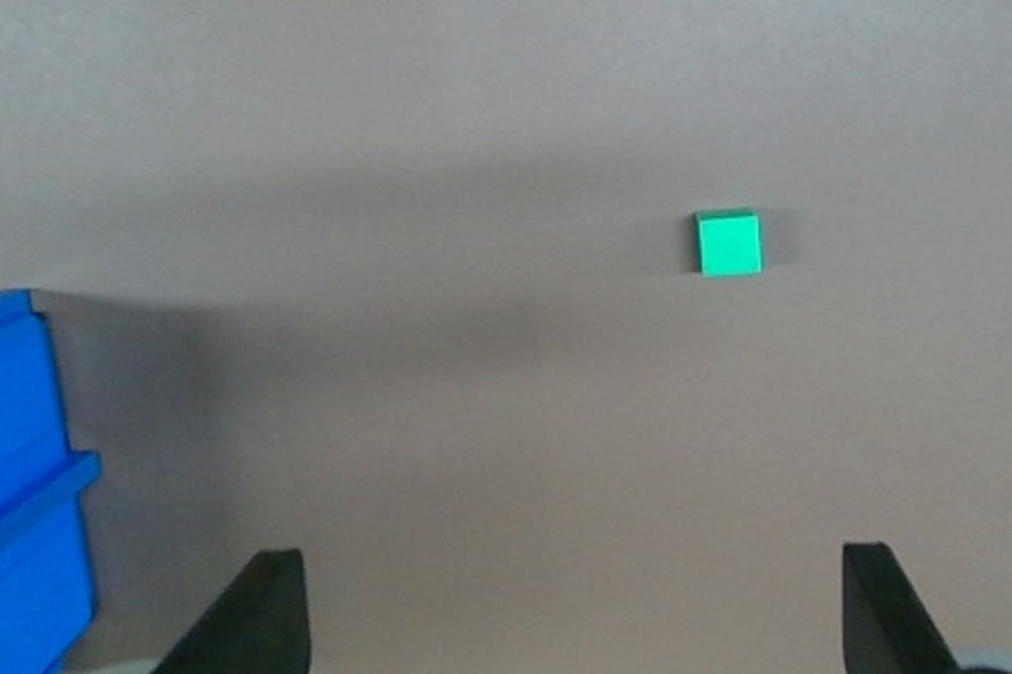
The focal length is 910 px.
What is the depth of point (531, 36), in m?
0.561
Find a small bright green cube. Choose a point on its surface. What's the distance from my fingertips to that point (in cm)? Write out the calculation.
Where the fingertips would meet: at (577, 562), depth ~ 16.4 cm
Small bright green cube: at (729, 228), depth ~ 54.9 cm
Forward = object depth - fingertip depth = 54.9 - 16.4 = 38.5 cm
Right of the fingertips ~ 6.6 cm
Down from the fingertips ~ -6.1 cm
Straight-line distance = sqrt(forward**2 + right**2 + down**2) = sqrt(38.5**2 + 6.6**2 + (-6.1)**2) = 39.5 cm
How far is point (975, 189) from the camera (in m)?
0.575
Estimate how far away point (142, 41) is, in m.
0.565
